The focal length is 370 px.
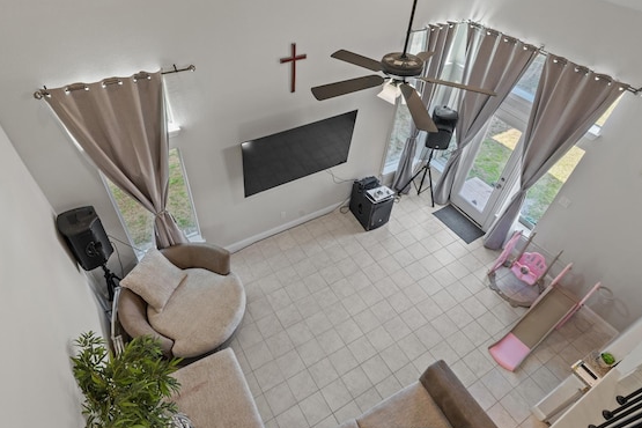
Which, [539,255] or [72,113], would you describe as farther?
[539,255]

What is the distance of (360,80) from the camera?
7.83 feet

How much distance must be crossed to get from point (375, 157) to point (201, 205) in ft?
8.42

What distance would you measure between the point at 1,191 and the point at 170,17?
5.73 ft

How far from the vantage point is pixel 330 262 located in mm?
4961

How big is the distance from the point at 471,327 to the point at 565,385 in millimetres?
1142

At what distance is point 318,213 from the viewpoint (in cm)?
550

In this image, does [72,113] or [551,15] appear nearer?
[72,113]

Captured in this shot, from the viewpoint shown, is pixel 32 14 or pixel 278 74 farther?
pixel 278 74

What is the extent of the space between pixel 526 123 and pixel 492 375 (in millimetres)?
2941

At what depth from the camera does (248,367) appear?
12.8 feet

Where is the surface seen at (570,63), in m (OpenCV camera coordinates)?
(2.53, -1.53, 3.75)

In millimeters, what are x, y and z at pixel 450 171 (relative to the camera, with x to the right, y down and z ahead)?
(1943, -636, 5557)

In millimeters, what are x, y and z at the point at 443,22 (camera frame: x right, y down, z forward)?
(1473, -2306, 4426)

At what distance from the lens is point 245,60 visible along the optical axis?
11.3 ft

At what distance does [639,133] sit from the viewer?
351 cm

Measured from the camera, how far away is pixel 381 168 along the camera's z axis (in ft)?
18.4

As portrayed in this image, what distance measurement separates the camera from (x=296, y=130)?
4.14m

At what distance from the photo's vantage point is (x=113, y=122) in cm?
306

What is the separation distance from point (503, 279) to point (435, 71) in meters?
2.84

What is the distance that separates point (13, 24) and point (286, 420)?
3.84m

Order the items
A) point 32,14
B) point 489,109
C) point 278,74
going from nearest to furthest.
point 32,14, point 278,74, point 489,109

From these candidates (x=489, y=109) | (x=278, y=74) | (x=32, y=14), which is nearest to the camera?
(x=32, y=14)
